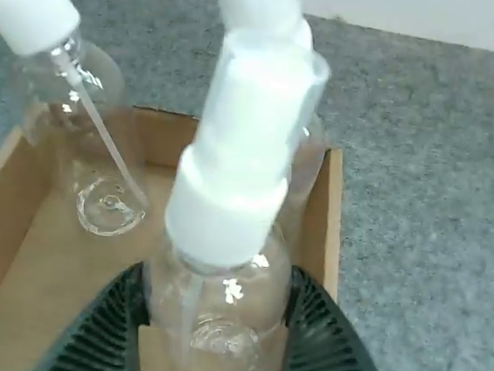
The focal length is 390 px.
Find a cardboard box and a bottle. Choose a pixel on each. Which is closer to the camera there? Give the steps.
Cardboard box: pixel (21, 269), depth ≈ 19.4 cm
Bottle: pixel (77, 121), depth ≈ 14.1 cm
Depths: 14.1 < 19.4
Closer to the camera: bottle
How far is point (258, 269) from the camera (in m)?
0.09
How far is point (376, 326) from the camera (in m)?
0.19
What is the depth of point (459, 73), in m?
0.28
